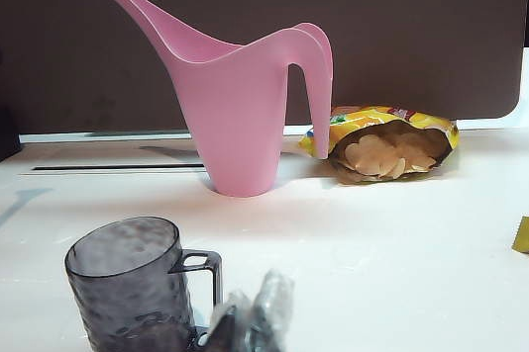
After exchanging the two side halves of this picture, would the right half contain the cup near 116,300?
1: no
2: yes
2: yes
Relative to the gripper in the camera image, which side does the cup near 116,300 occupy, left or right?
1: left
2: right
1: left
